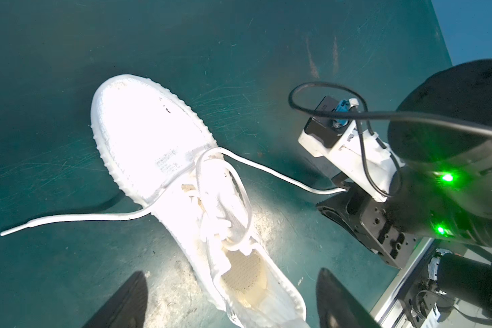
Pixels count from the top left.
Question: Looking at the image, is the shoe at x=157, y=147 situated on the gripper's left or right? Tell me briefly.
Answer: The lateral correction needed for the shoe at x=157, y=147 is to the left.

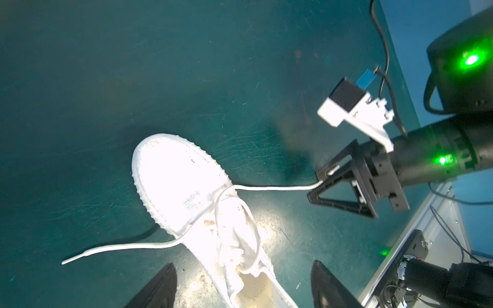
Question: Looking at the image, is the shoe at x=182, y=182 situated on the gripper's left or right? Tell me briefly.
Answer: The lateral correction needed for the shoe at x=182, y=182 is to the left.

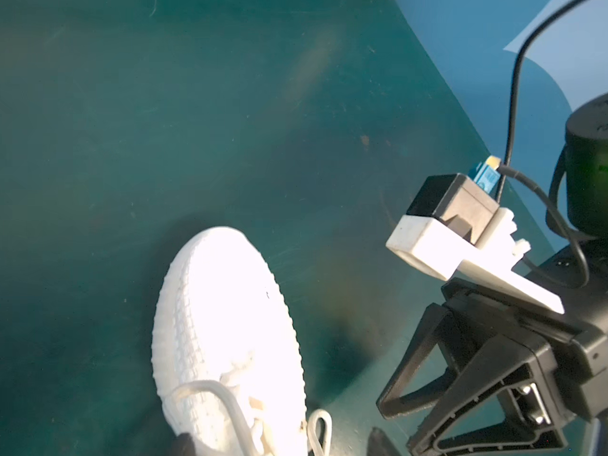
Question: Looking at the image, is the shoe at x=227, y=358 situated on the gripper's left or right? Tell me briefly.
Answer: The lateral correction needed for the shoe at x=227, y=358 is to the left.

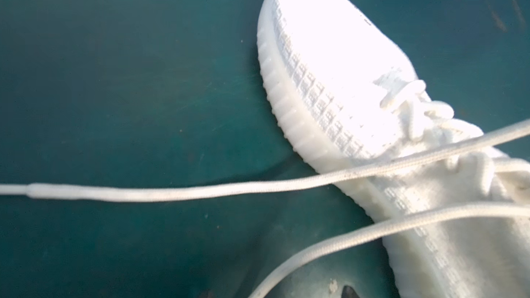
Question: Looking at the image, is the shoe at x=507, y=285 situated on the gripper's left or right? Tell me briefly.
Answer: The lateral correction needed for the shoe at x=507, y=285 is to the right.

